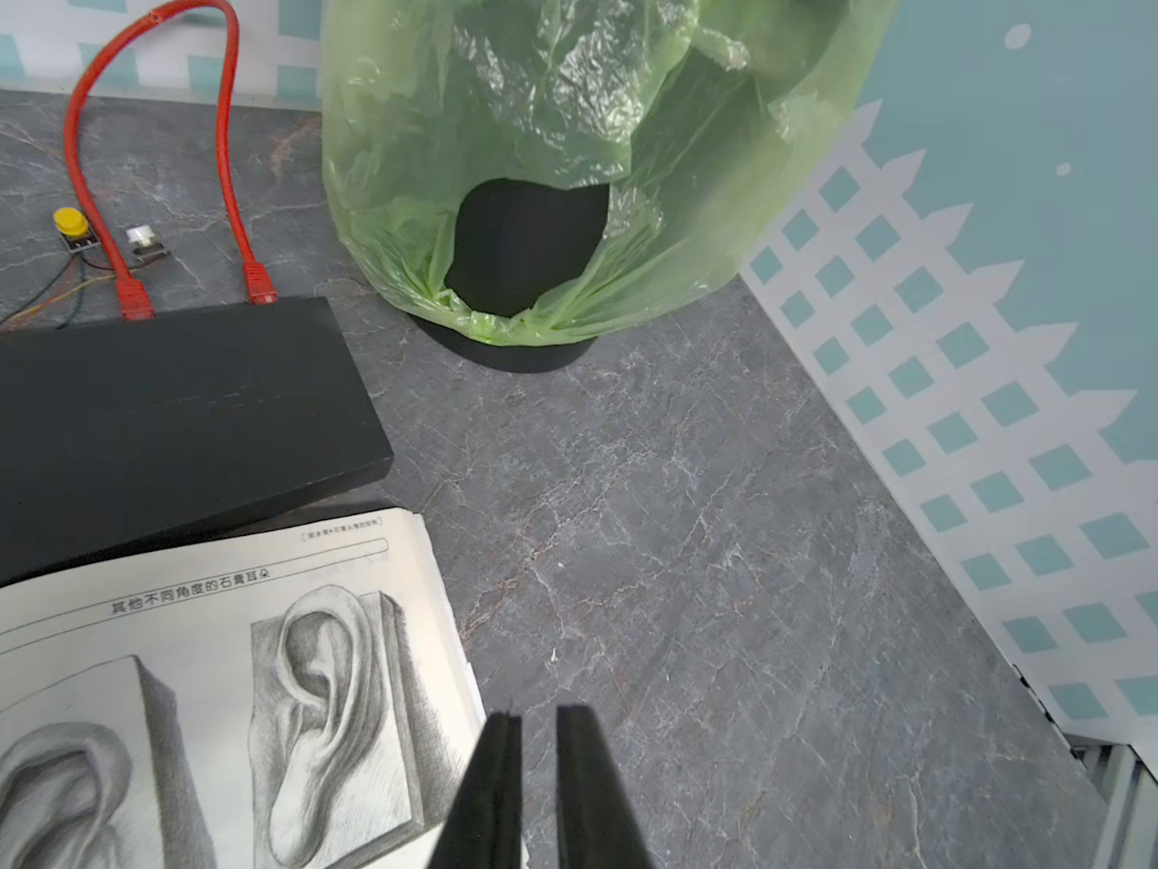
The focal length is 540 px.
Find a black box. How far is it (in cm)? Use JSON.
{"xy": [153, 423], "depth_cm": 23.6}
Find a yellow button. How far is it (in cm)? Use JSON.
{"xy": [69, 223], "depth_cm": 26.9}
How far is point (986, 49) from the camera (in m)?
0.429
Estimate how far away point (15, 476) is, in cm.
20.7
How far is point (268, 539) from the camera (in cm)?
24.5
